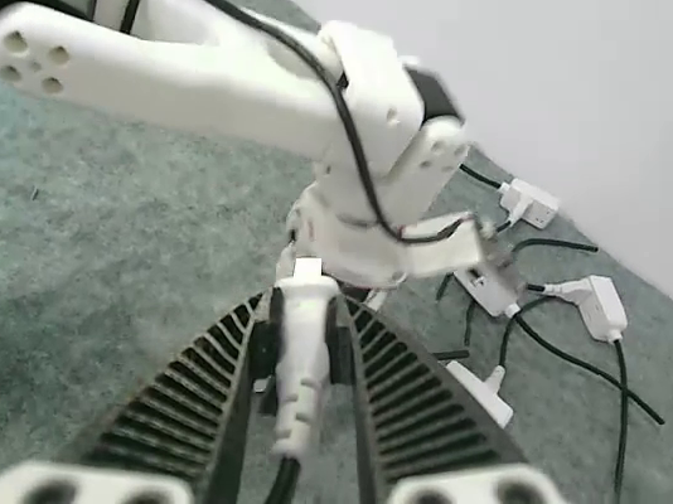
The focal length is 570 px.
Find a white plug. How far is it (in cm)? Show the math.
Pixel: (528, 202)
Opposite edges: (502, 194), (551, 219)
Size in the image = √((551 − 502)² + (219 − 194)²) = 55 px
True size ≈ 5.2 cm
Distance = focal length × true size / size in the image = 570 × 5.2 / 55 = 53.9 cm
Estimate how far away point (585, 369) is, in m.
0.446
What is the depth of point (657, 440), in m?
0.422
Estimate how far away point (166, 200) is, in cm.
41.4
